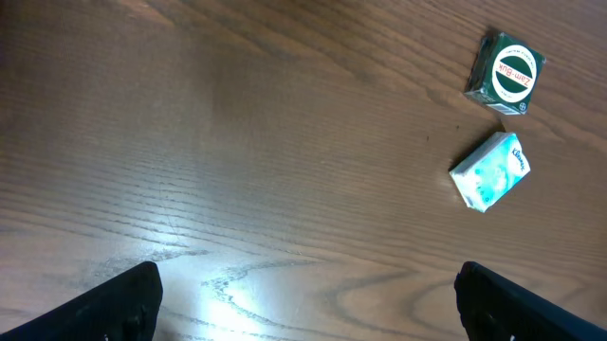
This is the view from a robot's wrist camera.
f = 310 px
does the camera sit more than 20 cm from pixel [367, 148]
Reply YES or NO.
YES.

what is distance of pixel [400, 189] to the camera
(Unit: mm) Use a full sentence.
Pixel [400, 189] sits 322 mm from the camera.

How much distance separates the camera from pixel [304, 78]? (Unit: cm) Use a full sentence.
Pixel [304, 78] lies at roughly 27.9 cm from the camera.

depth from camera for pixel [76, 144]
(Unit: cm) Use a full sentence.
Along the camera's viewing axis, pixel [76, 144] is 23.9 cm out.

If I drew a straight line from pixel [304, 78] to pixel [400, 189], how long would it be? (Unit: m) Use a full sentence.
distance from pixel [304, 78] to pixel [400, 189] is roughly 0.151 m

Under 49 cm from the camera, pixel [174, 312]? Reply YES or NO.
YES.

